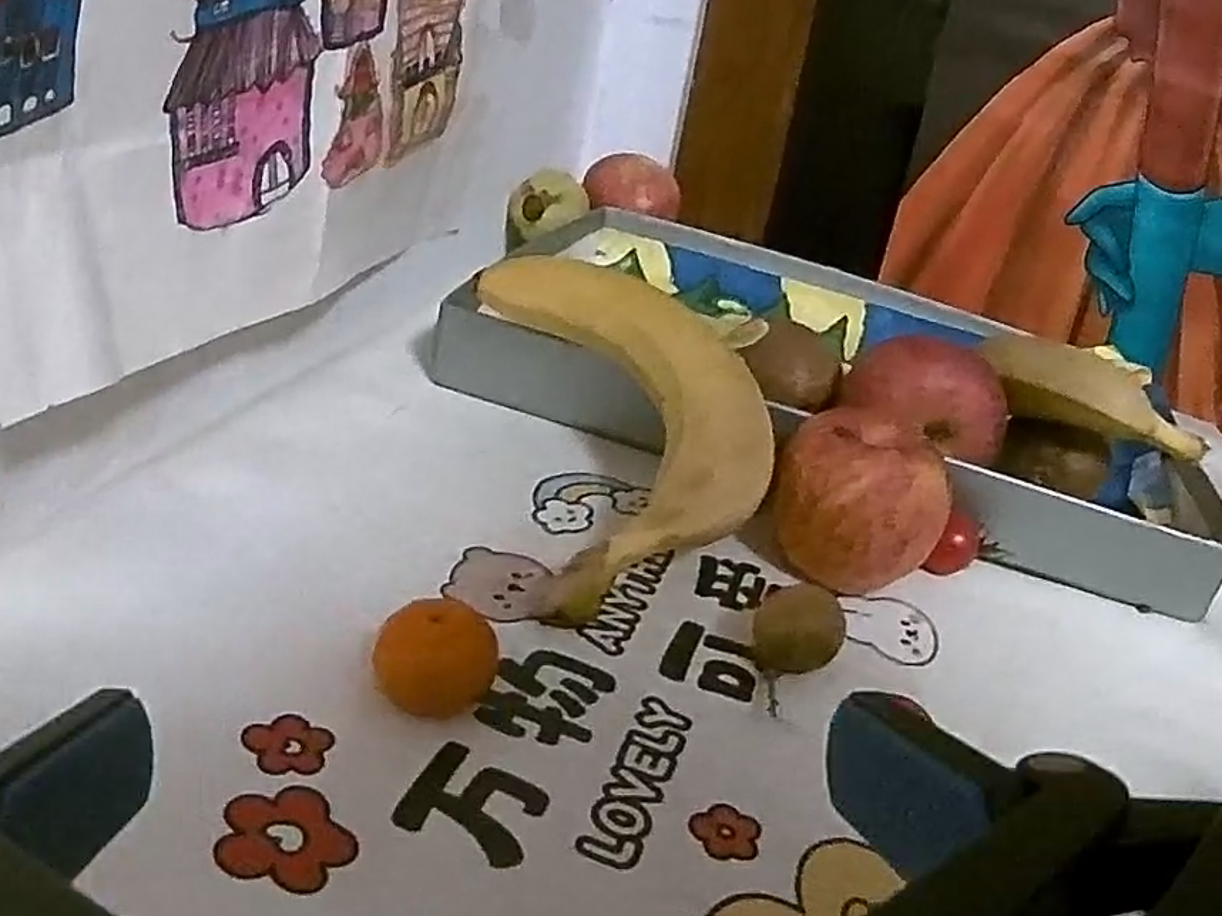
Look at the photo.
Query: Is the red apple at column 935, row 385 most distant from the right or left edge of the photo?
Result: Left.
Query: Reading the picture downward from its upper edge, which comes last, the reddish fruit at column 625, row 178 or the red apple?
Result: The red apple.
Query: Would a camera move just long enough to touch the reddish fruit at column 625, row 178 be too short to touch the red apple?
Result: No.
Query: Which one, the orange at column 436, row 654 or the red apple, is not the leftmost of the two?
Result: The red apple.
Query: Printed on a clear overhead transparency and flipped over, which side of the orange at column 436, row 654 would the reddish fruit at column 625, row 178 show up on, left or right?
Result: Left.
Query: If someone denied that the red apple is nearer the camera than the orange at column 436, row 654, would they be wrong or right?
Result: Right.
